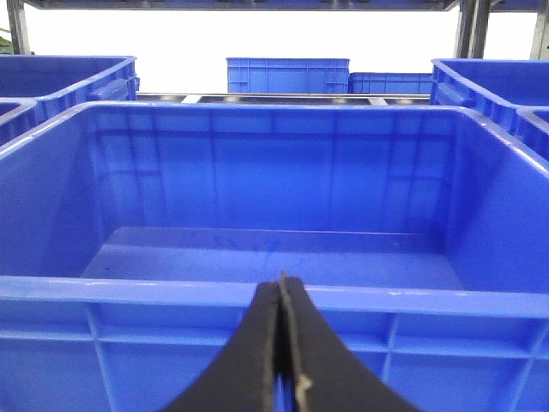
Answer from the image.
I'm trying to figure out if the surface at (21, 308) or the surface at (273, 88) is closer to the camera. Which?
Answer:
surface at (21, 308)
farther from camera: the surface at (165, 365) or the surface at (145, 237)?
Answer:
surface at (145, 237)
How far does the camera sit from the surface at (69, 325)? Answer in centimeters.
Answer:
20.2
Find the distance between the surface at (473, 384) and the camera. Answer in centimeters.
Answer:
21.1
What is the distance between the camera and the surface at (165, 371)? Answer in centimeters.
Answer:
21.5
